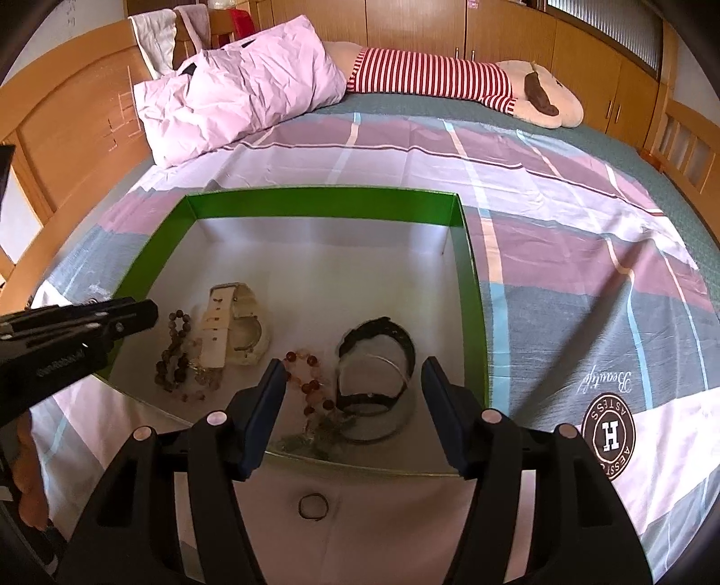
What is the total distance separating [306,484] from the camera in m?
0.151

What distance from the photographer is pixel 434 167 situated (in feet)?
1.268

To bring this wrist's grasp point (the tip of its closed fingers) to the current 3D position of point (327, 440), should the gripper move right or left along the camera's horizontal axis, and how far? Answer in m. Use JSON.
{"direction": "left", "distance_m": 0.020}

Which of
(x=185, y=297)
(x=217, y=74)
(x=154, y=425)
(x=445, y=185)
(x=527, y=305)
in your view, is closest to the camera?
(x=154, y=425)

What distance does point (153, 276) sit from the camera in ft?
0.713

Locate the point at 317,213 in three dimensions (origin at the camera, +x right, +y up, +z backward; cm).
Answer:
(-3.5, 7.4, -24.9)

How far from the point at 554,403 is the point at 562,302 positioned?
0.119 m

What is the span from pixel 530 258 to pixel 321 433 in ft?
0.887

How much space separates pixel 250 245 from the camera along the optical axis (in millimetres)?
289

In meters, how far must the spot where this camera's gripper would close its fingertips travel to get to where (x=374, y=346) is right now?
0.081

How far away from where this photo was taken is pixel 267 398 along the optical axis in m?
0.092

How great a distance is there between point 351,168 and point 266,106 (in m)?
0.327

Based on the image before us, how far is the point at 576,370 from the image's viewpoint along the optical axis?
16.2 cm

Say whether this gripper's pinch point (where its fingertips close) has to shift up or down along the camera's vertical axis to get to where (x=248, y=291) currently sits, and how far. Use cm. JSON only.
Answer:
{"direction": "up", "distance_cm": 3.8}

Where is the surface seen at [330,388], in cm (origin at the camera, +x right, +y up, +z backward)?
(-1.8, -6.9, -19.2)

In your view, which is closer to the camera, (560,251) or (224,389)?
(224,389)

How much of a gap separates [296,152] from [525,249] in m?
0.400

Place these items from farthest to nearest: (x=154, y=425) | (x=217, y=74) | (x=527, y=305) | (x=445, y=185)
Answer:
(x=217, y=74), (x=445, y=185), (x=527, y=305), (x=154, y=425)

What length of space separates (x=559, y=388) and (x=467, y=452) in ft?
0.518

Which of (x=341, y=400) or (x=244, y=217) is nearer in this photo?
(x=341, y=400)

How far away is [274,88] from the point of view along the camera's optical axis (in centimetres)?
50.0

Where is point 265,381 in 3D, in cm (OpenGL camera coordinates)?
(-3.5, -3.4, -9.9)

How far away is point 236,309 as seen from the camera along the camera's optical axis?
184mm

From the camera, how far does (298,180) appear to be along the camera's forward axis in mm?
377

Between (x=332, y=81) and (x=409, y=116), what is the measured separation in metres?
0.245

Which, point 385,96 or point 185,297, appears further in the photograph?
point 385,96

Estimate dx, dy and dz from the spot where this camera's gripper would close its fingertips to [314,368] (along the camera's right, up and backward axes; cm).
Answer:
(-3.2, -2.0, -7.4)
